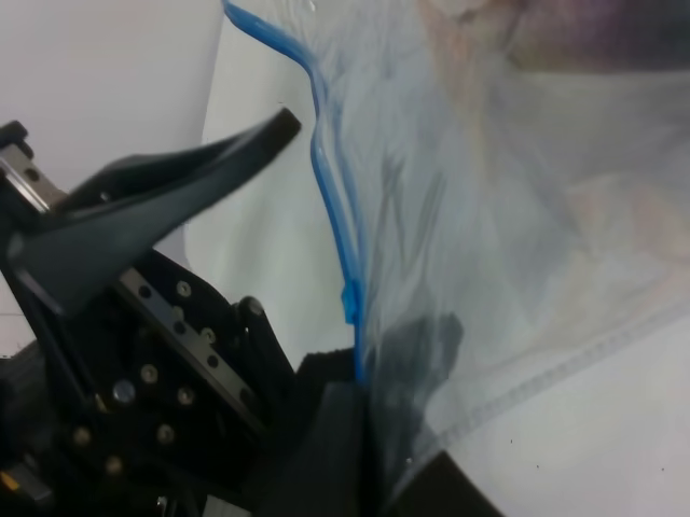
What's the distance between the spot at pixel (544, 276) and the spot at pixel (3, 55) (cm)?
Answer: 57.5 centimetres.
Give me the direct distance from the spot at pixel (554, 187) to the spot at pixel (629, 299). I need it in cm.
Answer: 5.1 centimetres.
Which one's further back, the spot at pixel (554, 187) or the spot at pixel (257, 234)?
Answer: The spot at pixel (257, 234).
